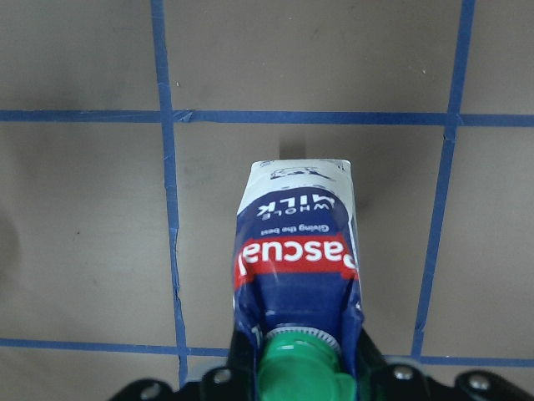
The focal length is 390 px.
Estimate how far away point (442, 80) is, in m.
0.308
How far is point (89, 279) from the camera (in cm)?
38.2
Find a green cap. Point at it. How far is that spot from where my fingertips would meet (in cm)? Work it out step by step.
Where the fingertips would meet: at (297, 340), depth ≈ 16.0 cm
Green cap: at (300, 368), depth ≈ 12.9 cm
Ahead = object depth − fingertip depth = 12.9 − 16.0 = -3.1 cm
Right of the fingertips ≈ -0.1 cm
Down from the fingertips ≈ -0.2 cm
Straight-line distance = √(ahead² + right² + down²) = √((-3.1)² + (-0.1)² + (-0.2)²) = 3.1 cm
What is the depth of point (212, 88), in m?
0.319
